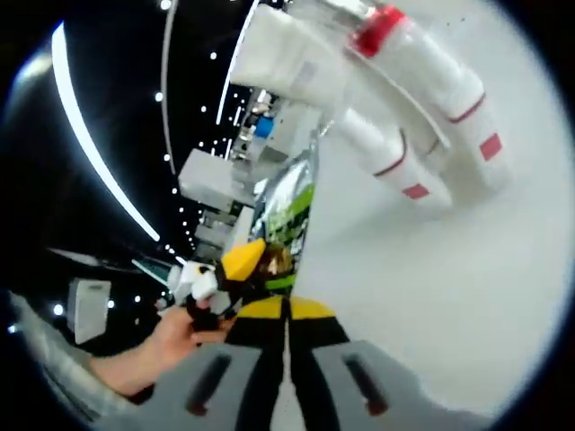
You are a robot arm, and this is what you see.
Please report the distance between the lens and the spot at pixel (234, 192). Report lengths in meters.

4.186

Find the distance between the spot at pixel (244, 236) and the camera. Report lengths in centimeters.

197.4

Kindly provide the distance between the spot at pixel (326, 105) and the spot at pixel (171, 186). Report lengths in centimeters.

494.4

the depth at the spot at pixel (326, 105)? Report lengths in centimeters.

9.6

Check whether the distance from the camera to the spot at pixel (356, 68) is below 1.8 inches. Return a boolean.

false

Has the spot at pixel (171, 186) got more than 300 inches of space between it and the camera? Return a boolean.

false

